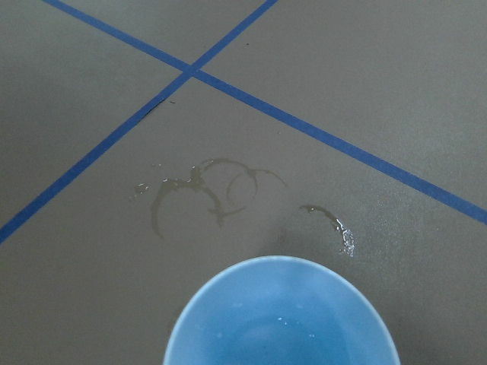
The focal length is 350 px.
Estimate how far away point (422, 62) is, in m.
0.304
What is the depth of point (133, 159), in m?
0.264
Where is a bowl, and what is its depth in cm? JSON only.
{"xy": [271, 309], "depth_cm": 17.7}
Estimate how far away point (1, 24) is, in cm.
35.9
